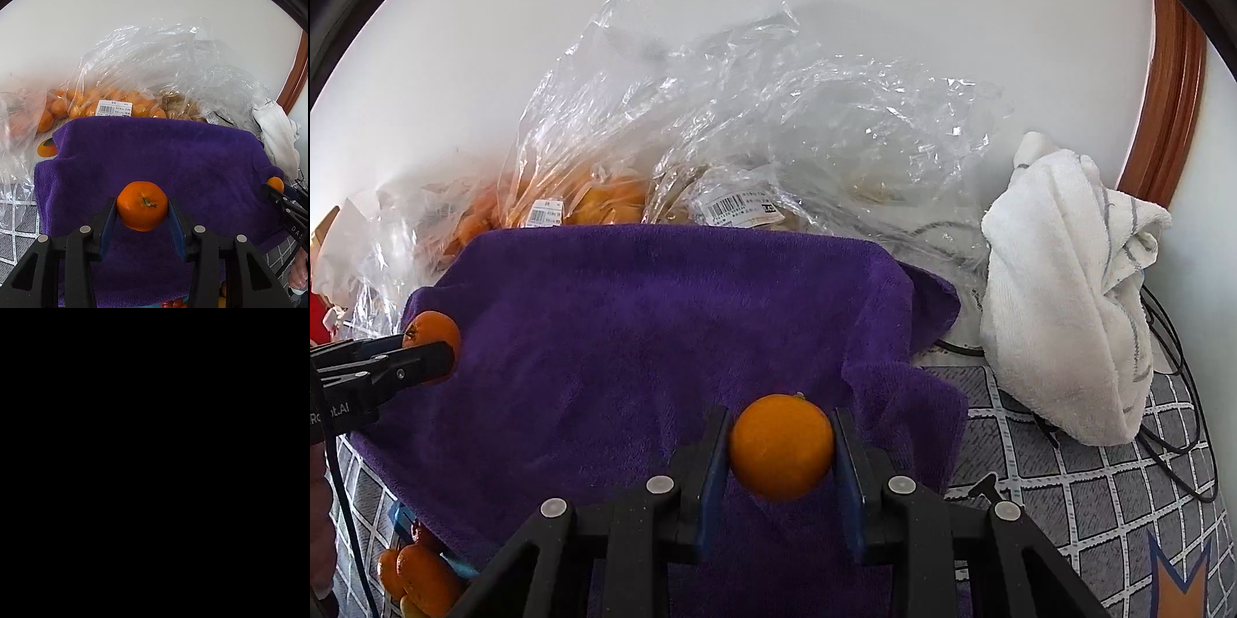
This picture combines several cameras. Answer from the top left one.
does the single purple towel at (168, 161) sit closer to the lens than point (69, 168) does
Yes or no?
No
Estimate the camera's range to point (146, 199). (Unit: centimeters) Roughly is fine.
10cm
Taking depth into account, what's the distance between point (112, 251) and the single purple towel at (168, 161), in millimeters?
135mm
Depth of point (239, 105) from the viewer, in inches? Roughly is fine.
12in
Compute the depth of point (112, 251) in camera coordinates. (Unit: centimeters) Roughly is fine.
11cm
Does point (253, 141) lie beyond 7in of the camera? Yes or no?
Yes
